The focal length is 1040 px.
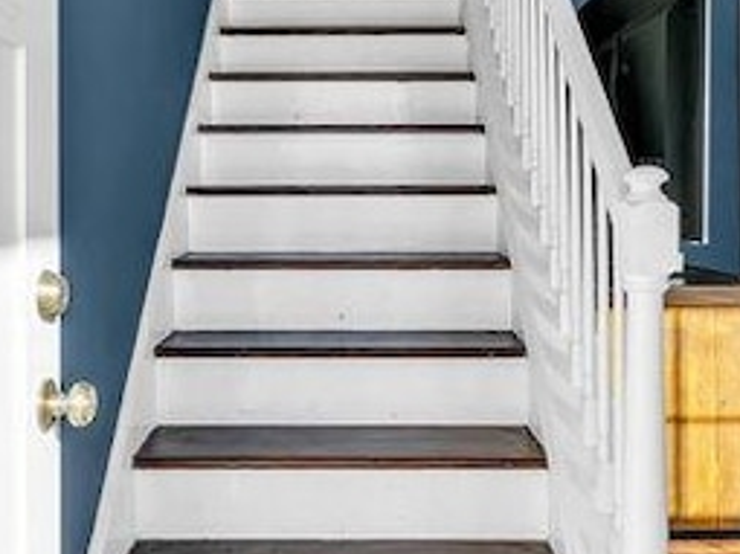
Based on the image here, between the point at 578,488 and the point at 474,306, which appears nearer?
the point at 578,488

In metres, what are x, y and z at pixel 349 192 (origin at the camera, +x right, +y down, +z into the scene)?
(-0.05, -0.22, 2.70)

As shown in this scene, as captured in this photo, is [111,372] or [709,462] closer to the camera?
[111,372]

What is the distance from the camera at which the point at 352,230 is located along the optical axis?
2722 millimetres

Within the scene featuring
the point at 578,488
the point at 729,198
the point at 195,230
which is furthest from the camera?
the point at 729,198

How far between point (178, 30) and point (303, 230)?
0.62 m

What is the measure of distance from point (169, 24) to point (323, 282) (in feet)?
2.48

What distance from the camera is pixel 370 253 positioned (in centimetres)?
270

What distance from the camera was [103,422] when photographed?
6.29ft

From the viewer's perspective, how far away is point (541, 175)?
235cm

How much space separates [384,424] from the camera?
2286 mm

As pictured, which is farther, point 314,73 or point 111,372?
point 314,73

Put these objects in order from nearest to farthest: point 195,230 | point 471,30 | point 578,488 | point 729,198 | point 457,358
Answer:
point 578,488
point 457,358
point 195,230
point 471,30
point 729,198

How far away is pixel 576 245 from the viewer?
1.99 m

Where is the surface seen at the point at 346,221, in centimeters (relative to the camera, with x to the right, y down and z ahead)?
(-6, -15, 272)

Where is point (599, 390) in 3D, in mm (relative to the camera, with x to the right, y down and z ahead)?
(399, 193, 1840)

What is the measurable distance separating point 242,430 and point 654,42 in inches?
55.8

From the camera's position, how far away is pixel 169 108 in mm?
2567

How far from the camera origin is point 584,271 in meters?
1.91

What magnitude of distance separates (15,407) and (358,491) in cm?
107

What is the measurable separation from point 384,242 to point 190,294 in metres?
0.54

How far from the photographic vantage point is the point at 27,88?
3.60 feet

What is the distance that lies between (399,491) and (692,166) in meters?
1.02
